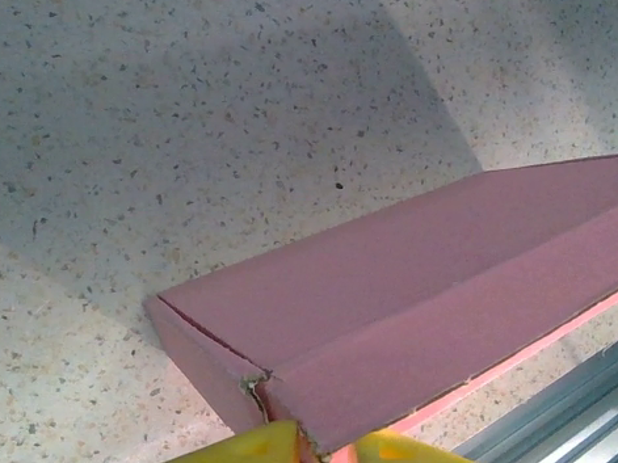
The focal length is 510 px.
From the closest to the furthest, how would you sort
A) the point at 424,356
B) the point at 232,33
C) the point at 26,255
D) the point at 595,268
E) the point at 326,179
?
the point at 424,356 < the point at 595,268 < the point at 26,255 < the point at 232,33 < the point at 326,179

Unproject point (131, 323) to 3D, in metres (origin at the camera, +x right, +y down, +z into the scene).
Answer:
(-0.074, 0.038, 0.211)

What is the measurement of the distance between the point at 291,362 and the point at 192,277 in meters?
0.120

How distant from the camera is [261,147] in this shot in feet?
0.772

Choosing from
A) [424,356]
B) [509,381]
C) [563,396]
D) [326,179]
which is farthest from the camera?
[563,396]

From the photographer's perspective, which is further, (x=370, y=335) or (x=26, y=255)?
(x=26, y=255)

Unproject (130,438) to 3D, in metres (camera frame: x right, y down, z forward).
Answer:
(-0.075, 0.088, 0.211)

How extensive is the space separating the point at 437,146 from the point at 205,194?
0.131 meters

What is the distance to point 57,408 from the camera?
0.651 ft

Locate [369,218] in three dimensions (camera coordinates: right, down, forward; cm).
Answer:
(2.9, -0.6, 25.0)

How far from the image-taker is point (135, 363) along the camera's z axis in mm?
211

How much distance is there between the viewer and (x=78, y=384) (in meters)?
0.202

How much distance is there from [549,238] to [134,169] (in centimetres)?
15.7

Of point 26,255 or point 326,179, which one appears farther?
point 326,179

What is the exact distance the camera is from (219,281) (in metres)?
0.204

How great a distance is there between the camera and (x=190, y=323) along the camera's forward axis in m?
0.166

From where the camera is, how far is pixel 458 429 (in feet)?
0.956

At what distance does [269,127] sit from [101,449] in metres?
0.156

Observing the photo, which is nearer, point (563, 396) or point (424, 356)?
point (424, 356)

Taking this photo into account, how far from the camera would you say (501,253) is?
145 mm

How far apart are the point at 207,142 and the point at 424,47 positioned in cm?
13.0

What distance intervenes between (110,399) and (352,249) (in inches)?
4.60

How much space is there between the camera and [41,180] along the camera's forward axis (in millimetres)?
196
